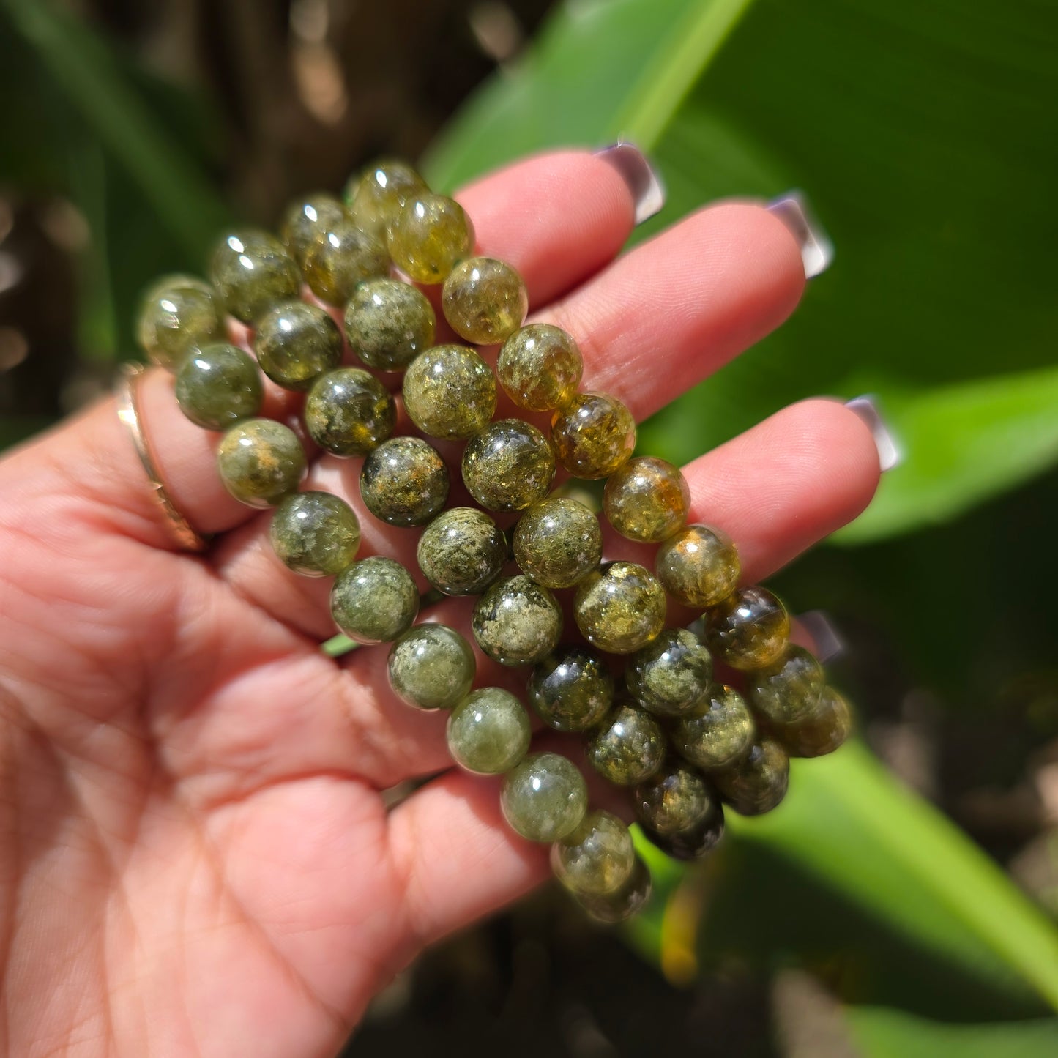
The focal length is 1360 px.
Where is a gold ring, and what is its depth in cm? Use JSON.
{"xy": [147, 460], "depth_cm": 14.5}
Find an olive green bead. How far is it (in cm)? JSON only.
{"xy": [178, 320], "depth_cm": 15.0}
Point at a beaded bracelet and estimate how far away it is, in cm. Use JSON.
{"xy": [472, 551], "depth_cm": 13.8}
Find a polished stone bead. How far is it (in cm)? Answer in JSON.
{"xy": [508, 466], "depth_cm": 13.8}
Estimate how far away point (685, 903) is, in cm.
17.8
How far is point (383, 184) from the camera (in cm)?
15.0
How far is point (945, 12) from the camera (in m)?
0.154
